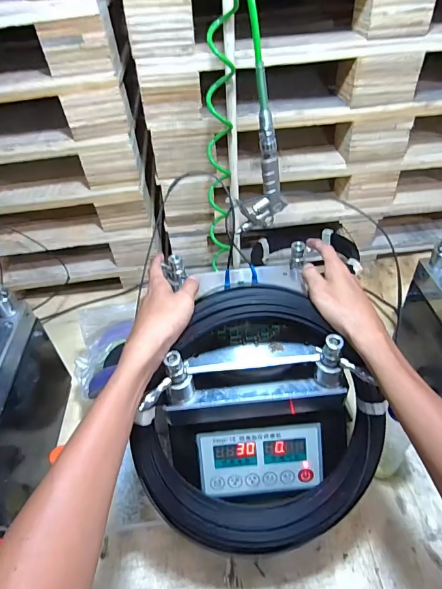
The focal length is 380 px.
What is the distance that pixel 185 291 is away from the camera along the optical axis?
1.444ft

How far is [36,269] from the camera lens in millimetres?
1099

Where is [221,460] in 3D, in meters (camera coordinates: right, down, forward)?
(0.001, 0.207, 0.474)

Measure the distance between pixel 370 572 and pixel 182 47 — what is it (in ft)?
2.972

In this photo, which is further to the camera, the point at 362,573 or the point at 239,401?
the point at 362,573

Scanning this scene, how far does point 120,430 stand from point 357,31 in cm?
85.4

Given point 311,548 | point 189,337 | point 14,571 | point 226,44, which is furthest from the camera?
point 226,44

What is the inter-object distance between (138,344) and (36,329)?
0.337 metres

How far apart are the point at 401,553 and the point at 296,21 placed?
1.175 m

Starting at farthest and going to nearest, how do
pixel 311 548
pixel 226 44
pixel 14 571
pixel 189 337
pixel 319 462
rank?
pixel 226 44, pixel 311 548, pixel 319 462, pixel 189 337, pixel 14 571

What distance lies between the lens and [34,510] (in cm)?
27.6

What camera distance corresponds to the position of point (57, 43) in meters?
0.707

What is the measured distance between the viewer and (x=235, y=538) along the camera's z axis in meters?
0.438

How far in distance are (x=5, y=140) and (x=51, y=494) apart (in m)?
0.825

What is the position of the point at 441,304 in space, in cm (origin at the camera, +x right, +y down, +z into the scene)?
(31.9, 1.5, 55.1)

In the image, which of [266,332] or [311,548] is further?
[311,548]

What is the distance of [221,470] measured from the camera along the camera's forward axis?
18.74 inches

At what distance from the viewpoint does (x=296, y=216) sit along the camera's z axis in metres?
0.976

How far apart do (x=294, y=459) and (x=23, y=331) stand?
1.411 feet

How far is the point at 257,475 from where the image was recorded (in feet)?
1.564

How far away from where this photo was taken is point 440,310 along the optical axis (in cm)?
55.5

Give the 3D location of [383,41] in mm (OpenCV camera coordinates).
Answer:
(315, -490, 738)
